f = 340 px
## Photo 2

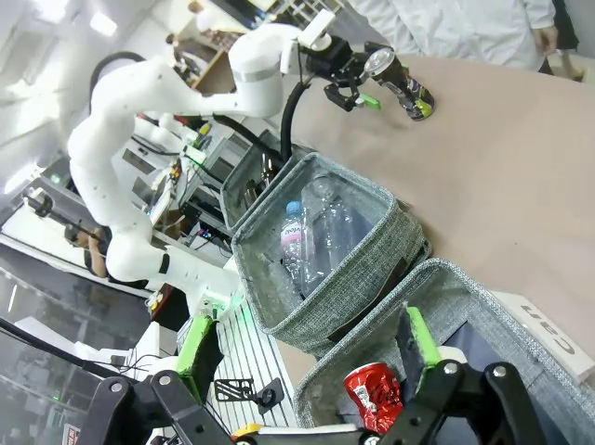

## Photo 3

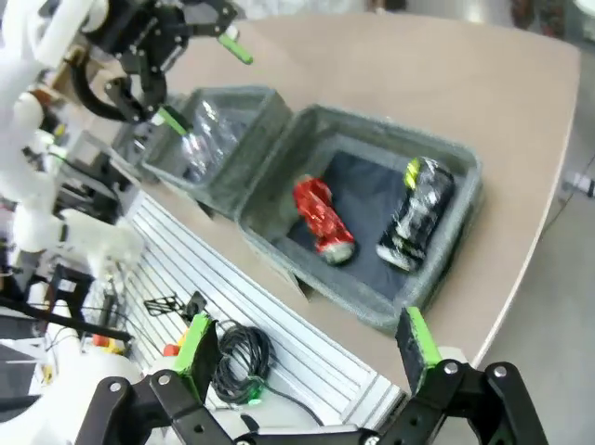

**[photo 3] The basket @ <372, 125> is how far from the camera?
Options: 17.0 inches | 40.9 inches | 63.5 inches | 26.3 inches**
17.0 inches

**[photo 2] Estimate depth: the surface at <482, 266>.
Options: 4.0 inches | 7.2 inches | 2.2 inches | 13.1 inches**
13.1 inches

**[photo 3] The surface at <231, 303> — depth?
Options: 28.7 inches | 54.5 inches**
28.7 inches

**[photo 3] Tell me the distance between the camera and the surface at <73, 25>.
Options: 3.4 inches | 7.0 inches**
7.0 inches

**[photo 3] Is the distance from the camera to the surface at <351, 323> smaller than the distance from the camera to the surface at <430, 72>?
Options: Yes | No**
Yes

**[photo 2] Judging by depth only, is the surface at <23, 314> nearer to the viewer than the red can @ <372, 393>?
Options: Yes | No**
No

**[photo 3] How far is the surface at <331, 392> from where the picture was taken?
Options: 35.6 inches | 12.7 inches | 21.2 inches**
21.2 inches

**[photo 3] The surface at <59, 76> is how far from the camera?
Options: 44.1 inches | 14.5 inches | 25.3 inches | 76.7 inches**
76.7 inches

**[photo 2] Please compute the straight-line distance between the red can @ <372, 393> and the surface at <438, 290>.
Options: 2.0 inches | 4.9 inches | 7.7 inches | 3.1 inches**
4.9 inches

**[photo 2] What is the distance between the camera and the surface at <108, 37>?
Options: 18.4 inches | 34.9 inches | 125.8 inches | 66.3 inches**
125.8 inches

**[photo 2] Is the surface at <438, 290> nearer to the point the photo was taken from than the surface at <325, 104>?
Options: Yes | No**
Yes

